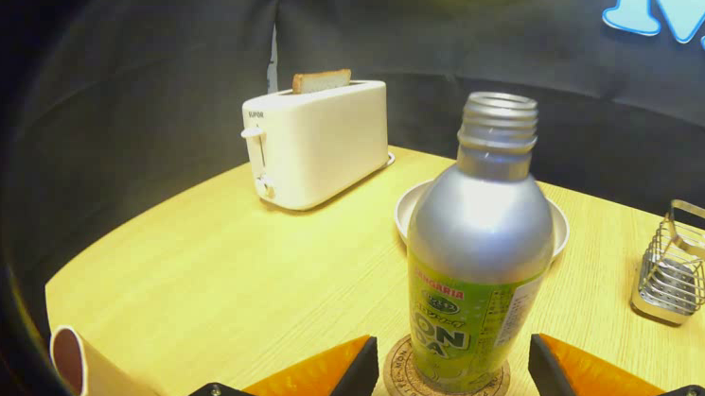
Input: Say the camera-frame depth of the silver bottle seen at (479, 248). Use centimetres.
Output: 8.9
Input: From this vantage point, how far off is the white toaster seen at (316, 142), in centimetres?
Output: 41.6
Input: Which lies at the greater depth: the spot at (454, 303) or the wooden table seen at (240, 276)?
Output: wooden table seen at (240, 276)
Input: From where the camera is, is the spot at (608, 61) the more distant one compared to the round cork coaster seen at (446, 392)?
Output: Yes.
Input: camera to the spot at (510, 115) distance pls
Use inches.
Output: 3.2
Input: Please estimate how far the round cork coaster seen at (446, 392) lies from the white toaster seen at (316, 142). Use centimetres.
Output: 36.1
